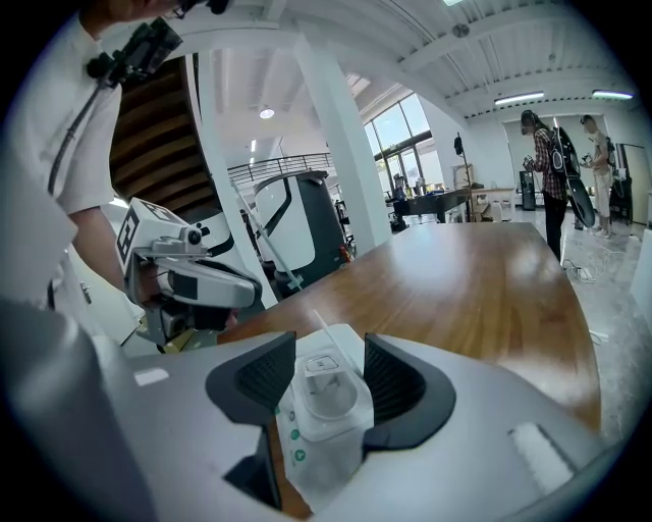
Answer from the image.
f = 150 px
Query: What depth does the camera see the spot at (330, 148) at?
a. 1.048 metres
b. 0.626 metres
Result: a
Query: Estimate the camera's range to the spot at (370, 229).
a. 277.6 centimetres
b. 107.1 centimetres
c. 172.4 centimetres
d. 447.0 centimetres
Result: b
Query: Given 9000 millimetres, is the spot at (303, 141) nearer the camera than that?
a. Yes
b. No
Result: a
